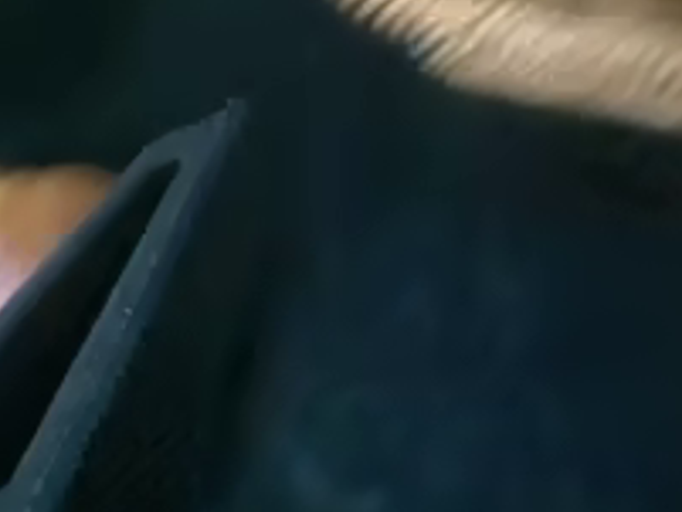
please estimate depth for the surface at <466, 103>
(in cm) 26
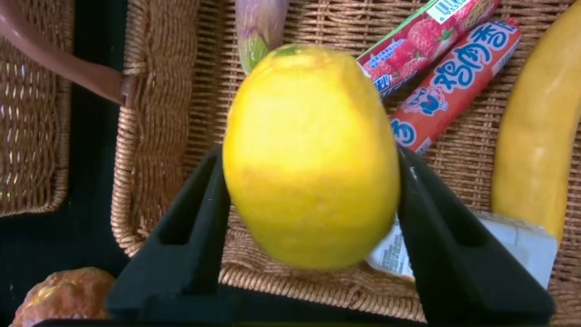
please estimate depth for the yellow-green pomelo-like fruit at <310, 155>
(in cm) 9
